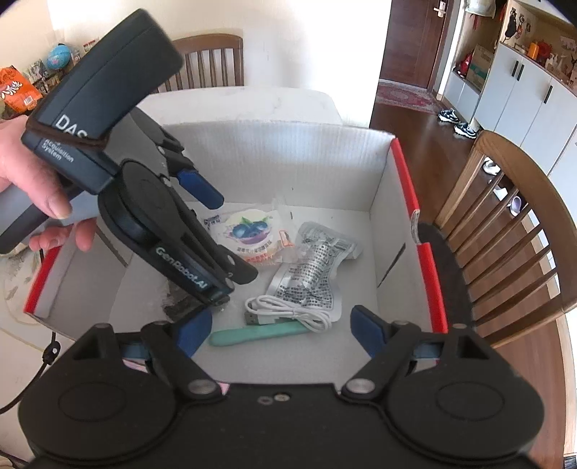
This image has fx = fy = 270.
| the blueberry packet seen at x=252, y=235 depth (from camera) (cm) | 23 |
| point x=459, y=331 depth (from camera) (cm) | 7 |
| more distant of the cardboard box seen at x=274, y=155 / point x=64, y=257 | cardboard box seen at x=274, y=155 |
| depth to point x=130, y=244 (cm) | 10 |
